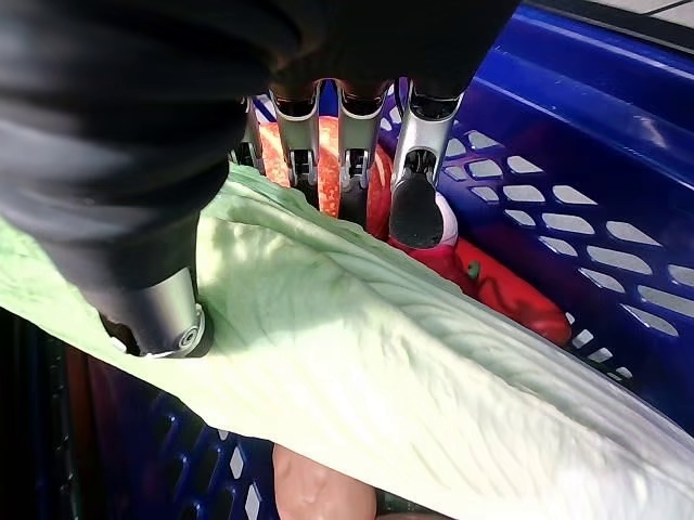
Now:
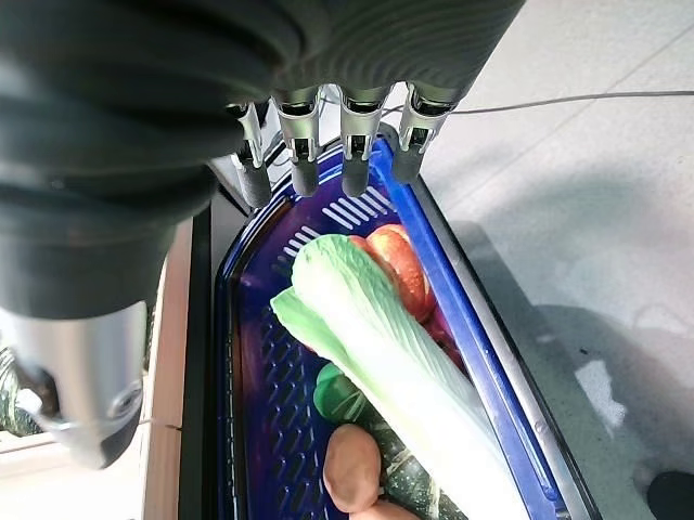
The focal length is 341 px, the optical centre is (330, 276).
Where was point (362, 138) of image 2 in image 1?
moved
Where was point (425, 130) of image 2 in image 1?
moved
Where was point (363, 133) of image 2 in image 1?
moved
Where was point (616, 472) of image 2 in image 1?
hidden
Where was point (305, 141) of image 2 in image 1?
moved
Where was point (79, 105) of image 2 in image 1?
on the gripper
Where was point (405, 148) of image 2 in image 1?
moved
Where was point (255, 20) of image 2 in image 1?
on the gripper
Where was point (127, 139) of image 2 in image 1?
on the gripper
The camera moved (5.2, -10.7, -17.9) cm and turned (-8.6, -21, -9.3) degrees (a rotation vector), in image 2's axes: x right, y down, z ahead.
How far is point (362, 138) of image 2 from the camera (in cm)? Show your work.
Match in image 1: it moved, so can't triangulate
Estimated depth ≈ 13.4 cm
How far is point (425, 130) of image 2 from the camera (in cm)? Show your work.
Match in image 1: it moved, so can't triangulate
Estimated depth ≈ 13.1 cm
